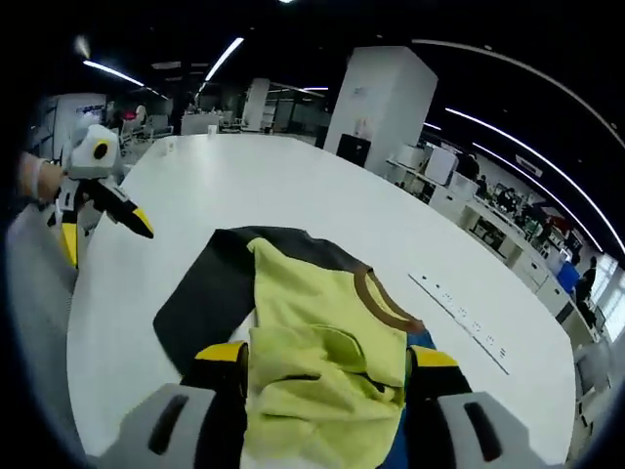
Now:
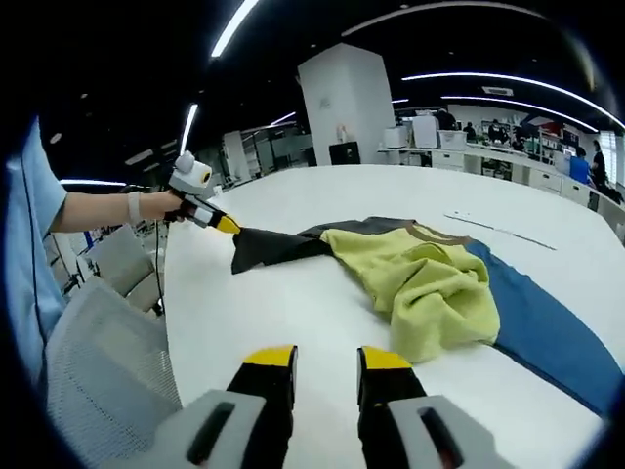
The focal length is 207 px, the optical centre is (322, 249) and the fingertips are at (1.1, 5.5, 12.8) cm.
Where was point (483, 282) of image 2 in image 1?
[396, 406]
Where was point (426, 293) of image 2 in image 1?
[294, 416]
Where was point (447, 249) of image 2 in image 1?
[372, 347]
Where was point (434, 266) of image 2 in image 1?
[325, 384]
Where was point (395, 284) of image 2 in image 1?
[274, 371]
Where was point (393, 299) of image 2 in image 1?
[263, 387]
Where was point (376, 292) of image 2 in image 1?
[255, 361]
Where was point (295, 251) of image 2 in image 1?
[217, 246]
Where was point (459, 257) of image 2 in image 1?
[380, 366]
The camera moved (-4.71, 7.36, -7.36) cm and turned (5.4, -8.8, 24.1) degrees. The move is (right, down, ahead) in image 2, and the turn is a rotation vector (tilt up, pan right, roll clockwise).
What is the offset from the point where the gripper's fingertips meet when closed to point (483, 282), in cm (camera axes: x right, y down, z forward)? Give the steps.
In image 1: (396, 406)
Lens distortion: too large to triangulate
Estimated depth: about 18.9 cm
Right of the camera: about 19.2 cm
Down from the camera: about 4.0 cm
From the fingertips = (right, down, depth) - fingertips = (19.2, 4.0, 18.9) - (1.1, 5.5, 12.8) = (18.1, -1.5, 6.1) cm
Between the fingers? no
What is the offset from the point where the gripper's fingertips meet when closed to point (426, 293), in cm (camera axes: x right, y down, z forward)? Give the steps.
In image 1: (294, 416)
Lens distortion: too large to triangulate
Estimated depth: about 16.3 cm
Right of the camera: about 9.1 cm
Down from the camera: about 3.9 cm
From the fingertips = (right, down, depth) - fingertips = (9.1, 3.9, 16.3) - (1.1, 5.5, 12.8) = (8.0, -1.6, 3.5) cm
Between the fingers? no
